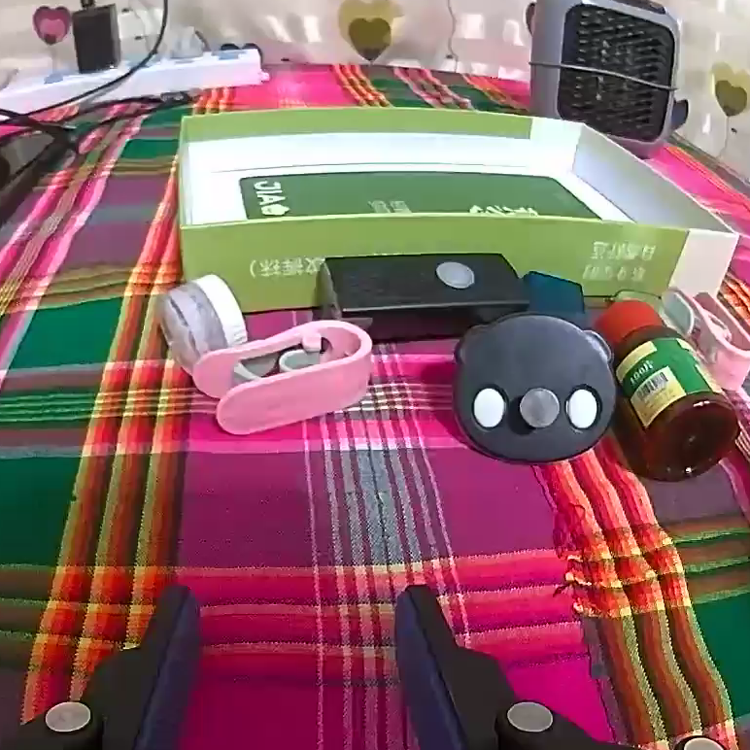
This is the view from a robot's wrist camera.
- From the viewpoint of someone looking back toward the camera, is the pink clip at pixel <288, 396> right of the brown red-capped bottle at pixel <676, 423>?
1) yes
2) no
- 1
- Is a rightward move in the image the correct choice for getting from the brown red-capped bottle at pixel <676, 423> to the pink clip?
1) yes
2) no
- 2
